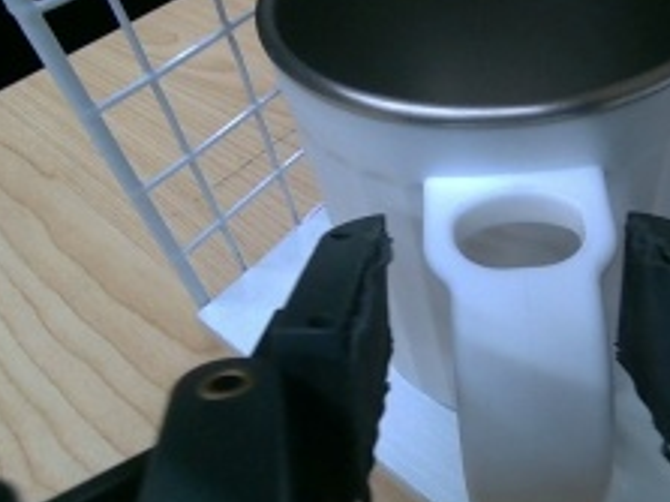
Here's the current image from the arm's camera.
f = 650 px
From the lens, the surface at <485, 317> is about 8 centimetres away.
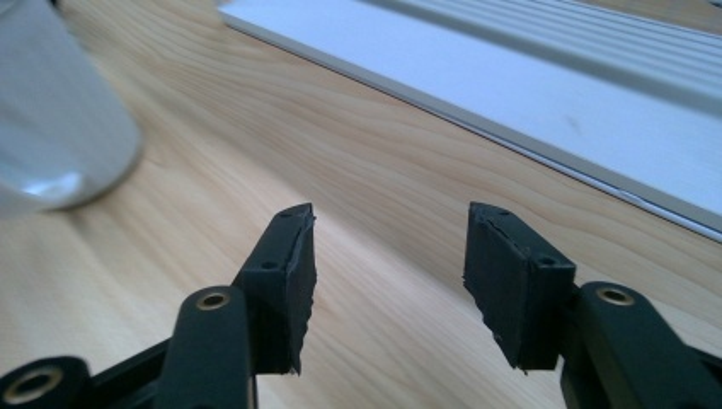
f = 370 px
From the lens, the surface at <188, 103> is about 27 centimetres away.
